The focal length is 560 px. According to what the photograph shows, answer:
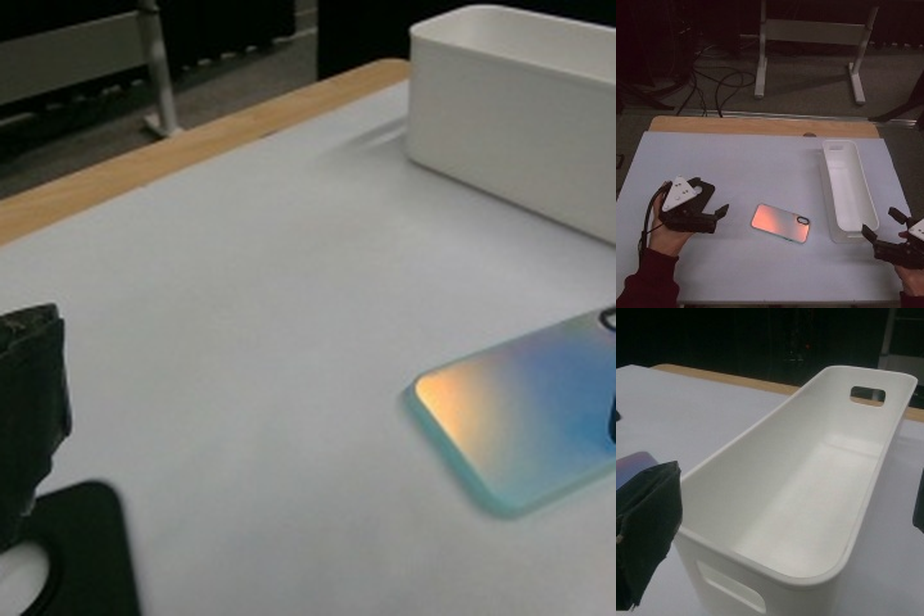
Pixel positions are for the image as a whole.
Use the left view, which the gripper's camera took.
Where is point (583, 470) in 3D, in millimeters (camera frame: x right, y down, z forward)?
(115, 68, 235)

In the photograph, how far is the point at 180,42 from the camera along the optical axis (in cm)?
224.6

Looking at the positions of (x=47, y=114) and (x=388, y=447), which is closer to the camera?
(x=388, y=447)

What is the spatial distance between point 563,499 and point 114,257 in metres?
0.277

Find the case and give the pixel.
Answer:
(527, 409)

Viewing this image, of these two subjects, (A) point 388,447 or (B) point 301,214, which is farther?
(B) point 301,214

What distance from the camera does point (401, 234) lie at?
0.364 m

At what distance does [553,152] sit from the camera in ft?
1.129

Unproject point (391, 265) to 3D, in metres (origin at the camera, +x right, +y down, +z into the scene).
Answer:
(0.050, -0.026, 0.340)

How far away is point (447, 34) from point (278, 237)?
204 mm

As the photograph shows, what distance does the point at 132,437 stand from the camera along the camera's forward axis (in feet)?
0.811

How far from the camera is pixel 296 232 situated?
0.367 meters

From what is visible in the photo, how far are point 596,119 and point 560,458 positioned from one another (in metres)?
0.193

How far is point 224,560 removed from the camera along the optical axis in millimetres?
206

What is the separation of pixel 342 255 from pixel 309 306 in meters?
0.052

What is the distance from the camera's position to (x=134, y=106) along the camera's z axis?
83.04 inches

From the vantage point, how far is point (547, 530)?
217mm

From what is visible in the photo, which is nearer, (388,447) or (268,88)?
(388,447)
